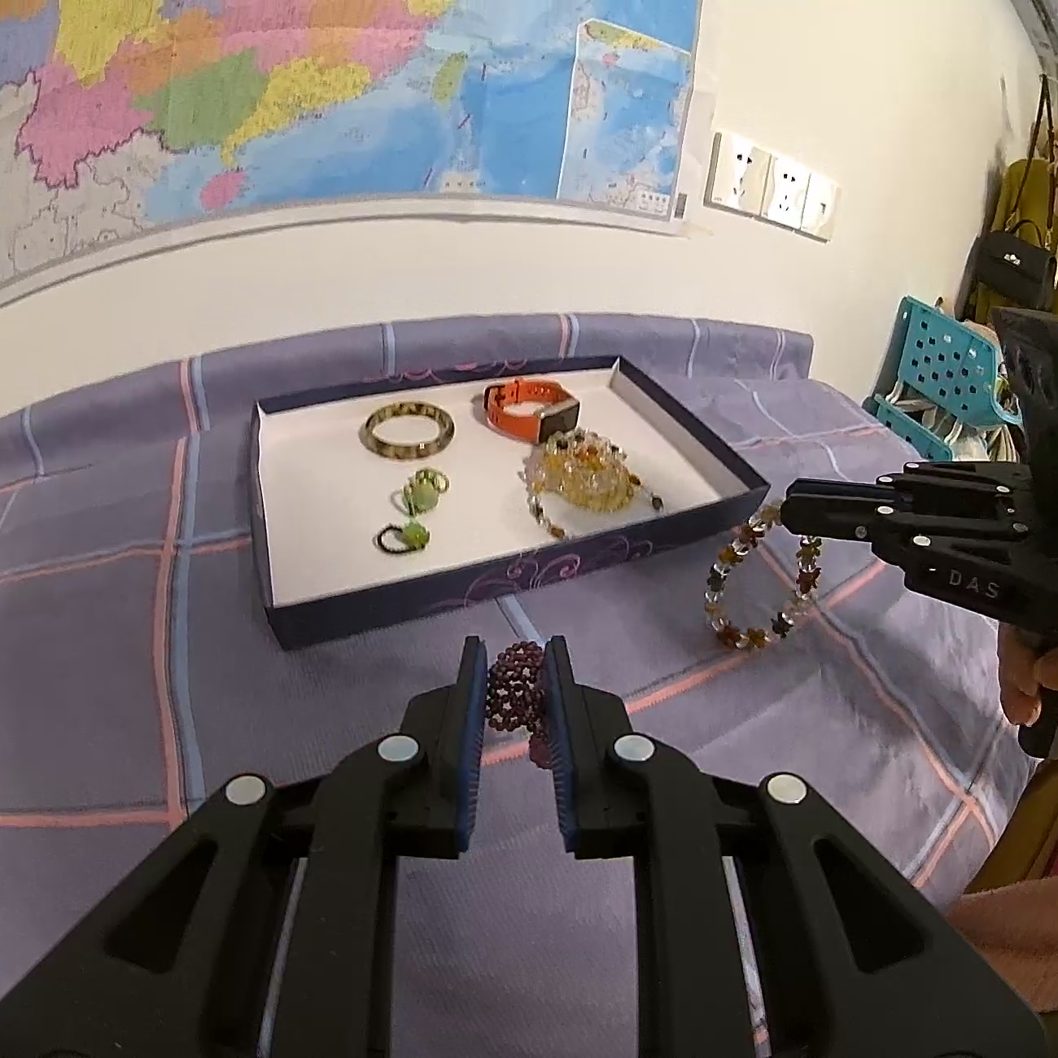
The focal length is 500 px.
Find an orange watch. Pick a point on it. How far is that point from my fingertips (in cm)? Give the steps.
Where the fingertips would meet: at (510, 657), depth ≈ 13.1 cm
Orange watch: at (560, 413), depth ≈ 33.8 cm
Forward = object depth - fingertip depth = 33.8 - 13.1 = 20.7 cm
Right of the fingertips ≈ 3.4 cm
Down from the fingertips ≈ -11.3 cm
Straight-line distance = √(forward² + right² + down²) = √(20.7² + 3.4² + (-11.3)²) = 23.8 cm
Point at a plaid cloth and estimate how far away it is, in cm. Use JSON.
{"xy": [94, 666], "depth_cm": 17.2}
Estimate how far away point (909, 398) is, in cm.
73.5
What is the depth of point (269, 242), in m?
0.308
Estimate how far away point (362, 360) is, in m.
0.384
